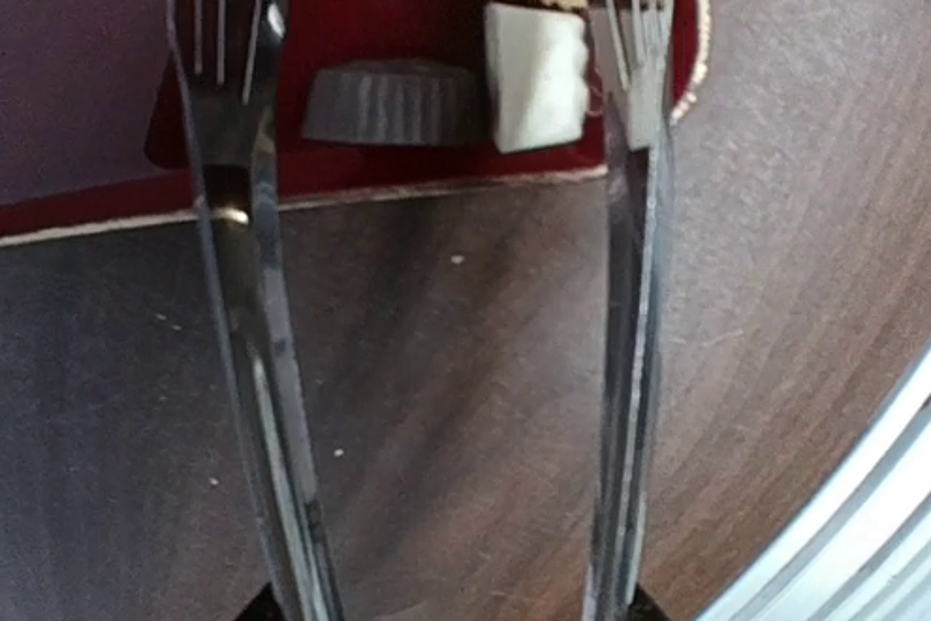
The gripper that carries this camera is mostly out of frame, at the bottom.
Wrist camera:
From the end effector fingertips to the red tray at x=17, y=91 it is 7 in.
